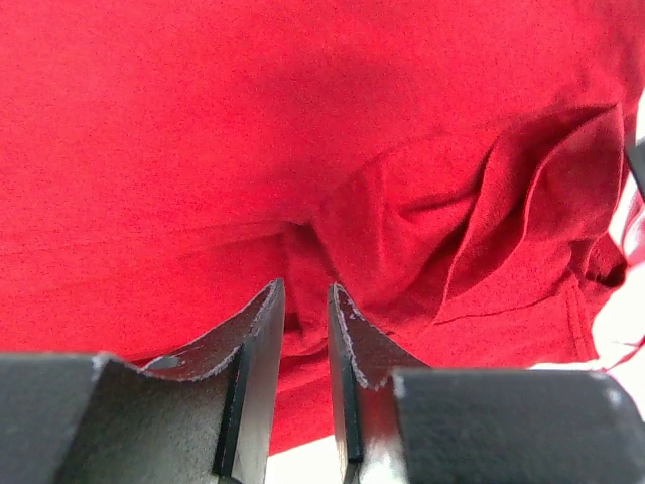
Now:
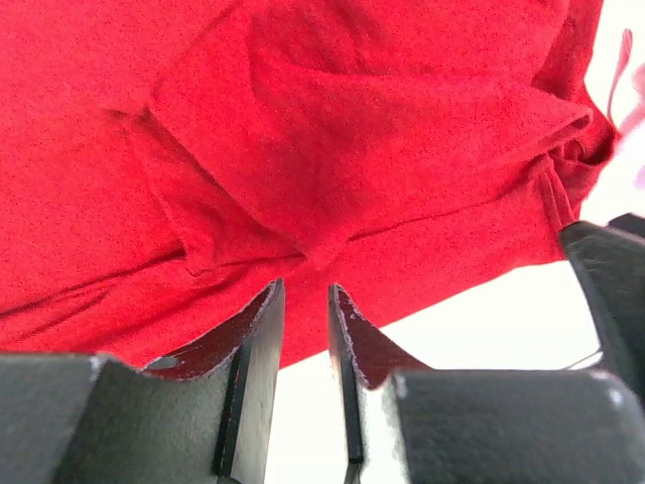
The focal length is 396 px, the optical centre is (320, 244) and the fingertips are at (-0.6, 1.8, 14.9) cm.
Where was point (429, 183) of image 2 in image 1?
[480, 282]
